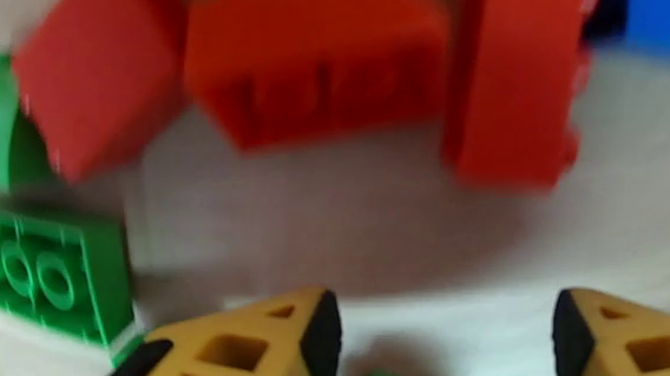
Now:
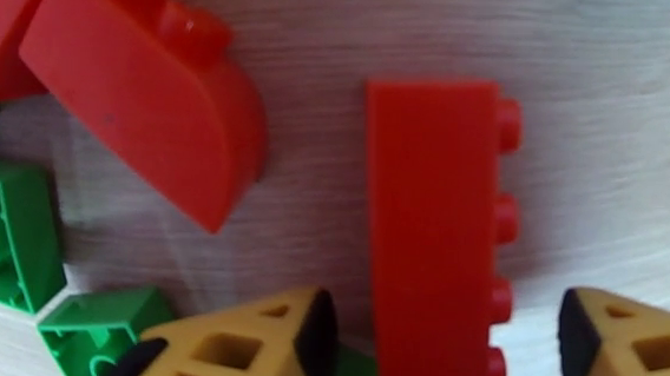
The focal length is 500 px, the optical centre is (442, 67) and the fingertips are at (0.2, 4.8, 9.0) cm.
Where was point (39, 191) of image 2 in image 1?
[114, 240]
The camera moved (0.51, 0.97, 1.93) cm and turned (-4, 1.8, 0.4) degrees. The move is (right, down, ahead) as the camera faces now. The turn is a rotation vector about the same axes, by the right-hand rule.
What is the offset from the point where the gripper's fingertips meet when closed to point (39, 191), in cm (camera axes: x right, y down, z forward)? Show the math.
In image 1: (114, 240)
Lens distortion: too large to triangulate
Estimated depth ≈ 8.0 cm
Right of the camera ≈ -9.2 cm
Down from the camera ≈ 2.8 cm
Offset = (right, down, depth) − fingertips = (-9.2, 2.8, 8.0) − (0.2, 4.8, 9.0) = (-9.4, -2.0, -1.0) cm
Between the fingers? no
